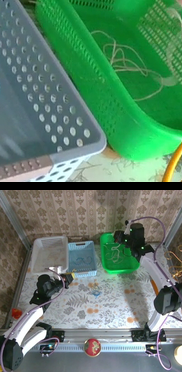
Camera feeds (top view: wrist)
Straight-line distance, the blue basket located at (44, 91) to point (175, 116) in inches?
9.3
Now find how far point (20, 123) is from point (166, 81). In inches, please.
11.1
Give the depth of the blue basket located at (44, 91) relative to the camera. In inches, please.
15.6
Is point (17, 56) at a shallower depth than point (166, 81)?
Yes
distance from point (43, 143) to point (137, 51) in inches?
11.8
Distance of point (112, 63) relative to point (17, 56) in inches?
7.0
